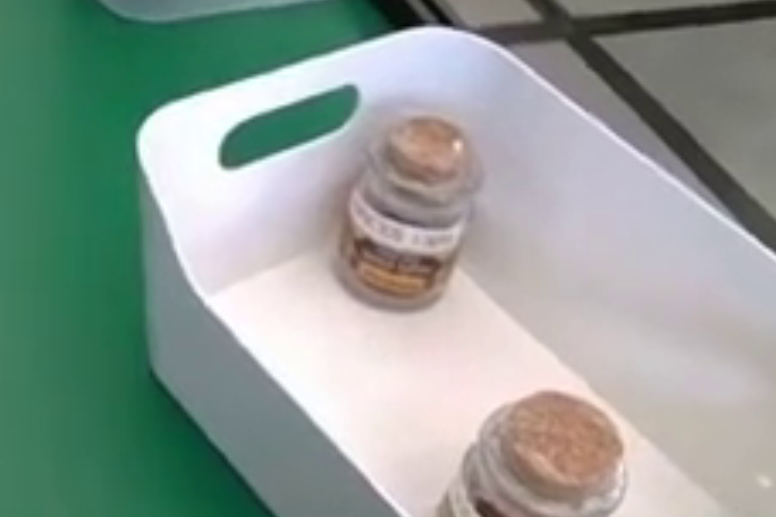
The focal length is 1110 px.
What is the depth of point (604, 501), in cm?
27.7
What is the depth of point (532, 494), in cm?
27.6
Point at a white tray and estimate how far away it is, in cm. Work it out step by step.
Position in the image: (723, 311)
Endpoints: (270, 507), (665, 172)
Apparent span = √((665 − 270)² + (507 − 172)²) = 518 px
Actual span ≈ 15.3 cm
Depth = focal length × actual span / apparent span = 1110 × 15.3 / 518 = 32.8 cm
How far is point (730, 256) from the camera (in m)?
0.32
